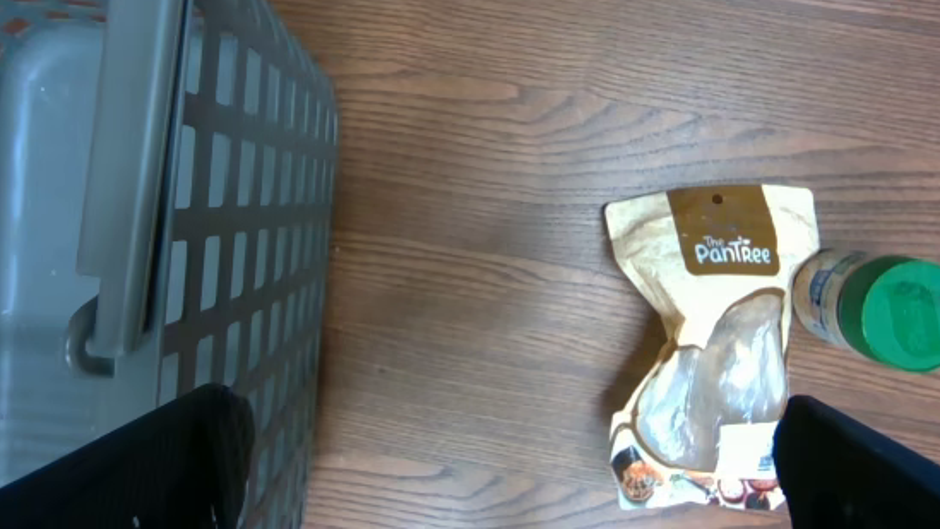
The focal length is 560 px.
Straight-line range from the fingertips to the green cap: 323 mm.
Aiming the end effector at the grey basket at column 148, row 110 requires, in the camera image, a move up.
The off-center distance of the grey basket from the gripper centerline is 86 mm left.
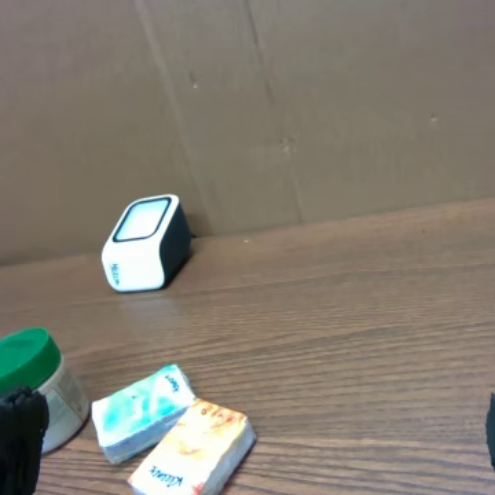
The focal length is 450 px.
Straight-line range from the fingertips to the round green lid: 321 mm.
